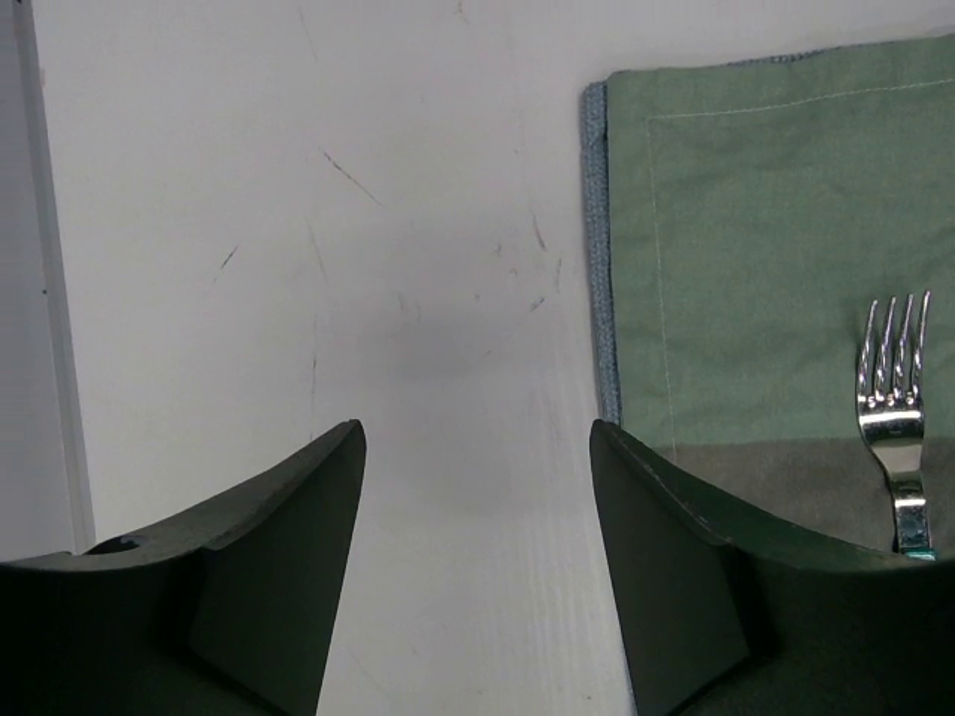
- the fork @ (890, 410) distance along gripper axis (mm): 52
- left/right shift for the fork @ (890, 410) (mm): 165 right
